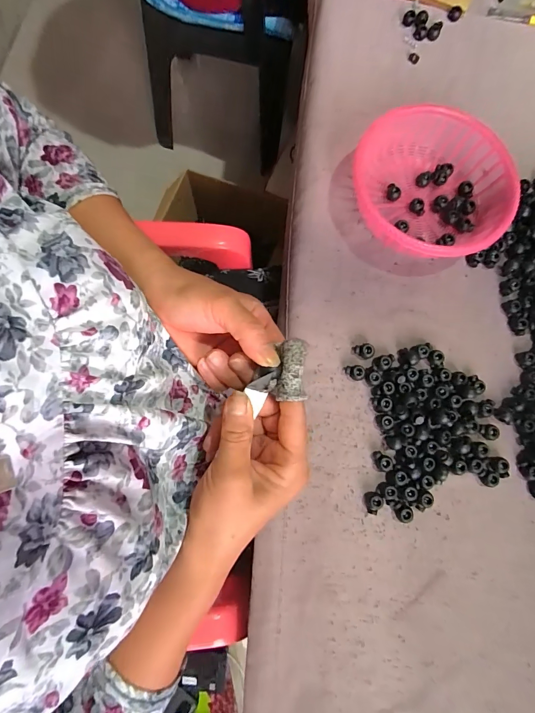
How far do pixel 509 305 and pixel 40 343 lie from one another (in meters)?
0.434

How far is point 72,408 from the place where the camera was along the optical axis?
0.592 ft

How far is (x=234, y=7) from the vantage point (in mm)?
665

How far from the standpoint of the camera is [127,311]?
0.207m

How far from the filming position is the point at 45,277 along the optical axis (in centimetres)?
18.5

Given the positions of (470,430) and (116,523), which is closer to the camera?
(116,523)

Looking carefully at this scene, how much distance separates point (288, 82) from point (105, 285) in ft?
2.816

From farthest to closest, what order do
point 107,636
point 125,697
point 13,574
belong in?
point 125,697 > point 107,636 > point 13,574

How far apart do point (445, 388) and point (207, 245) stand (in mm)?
308

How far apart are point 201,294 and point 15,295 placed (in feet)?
0.349

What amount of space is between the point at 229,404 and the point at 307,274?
0.652 feet

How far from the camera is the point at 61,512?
0.172m

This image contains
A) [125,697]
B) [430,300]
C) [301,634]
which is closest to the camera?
[125,697]

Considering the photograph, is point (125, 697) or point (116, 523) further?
point (125, 697)

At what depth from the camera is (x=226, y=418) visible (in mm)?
228

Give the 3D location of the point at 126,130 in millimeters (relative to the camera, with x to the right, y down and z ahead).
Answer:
(-414, -665, 1018)

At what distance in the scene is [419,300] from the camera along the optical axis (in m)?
0.370

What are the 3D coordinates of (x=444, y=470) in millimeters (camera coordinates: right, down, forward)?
(169, 109, 322)

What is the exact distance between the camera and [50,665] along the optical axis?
16.3 cm

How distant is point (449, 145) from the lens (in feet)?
1.271

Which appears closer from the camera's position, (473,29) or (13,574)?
(13,574)

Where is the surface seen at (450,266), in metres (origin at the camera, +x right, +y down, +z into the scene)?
(0.206, -0.101, 0.379)

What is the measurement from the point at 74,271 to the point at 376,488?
306mm
